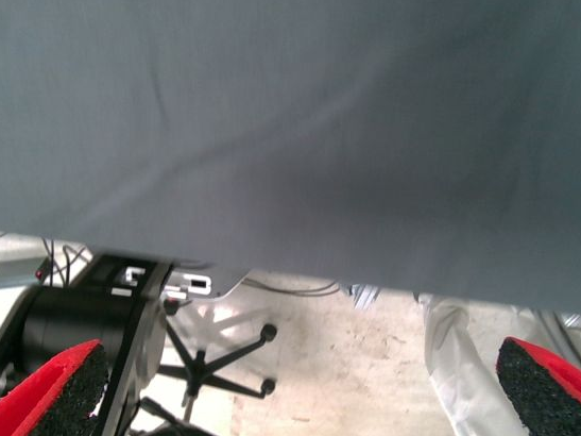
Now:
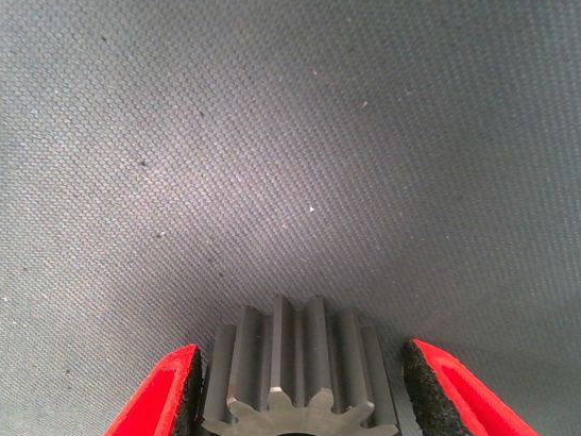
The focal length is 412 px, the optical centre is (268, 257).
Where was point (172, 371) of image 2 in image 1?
on the gripper
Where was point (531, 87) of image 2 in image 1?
out of view
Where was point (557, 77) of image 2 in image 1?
out of view
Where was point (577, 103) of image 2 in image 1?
out of view
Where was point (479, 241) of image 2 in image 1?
out of view
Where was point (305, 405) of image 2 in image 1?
out of view
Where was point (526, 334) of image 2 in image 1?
out of view
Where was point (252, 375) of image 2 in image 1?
out of view
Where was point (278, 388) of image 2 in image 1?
out of view
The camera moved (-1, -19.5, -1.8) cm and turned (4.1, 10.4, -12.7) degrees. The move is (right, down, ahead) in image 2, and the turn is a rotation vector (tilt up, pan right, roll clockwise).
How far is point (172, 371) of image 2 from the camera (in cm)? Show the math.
In image 1: it moves with the camera, so can't triangulate
Depth: about 8.2 cm
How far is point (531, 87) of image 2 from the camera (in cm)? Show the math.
In image 1: out of view, so can't triangulate
Depth: about 6.1 cm
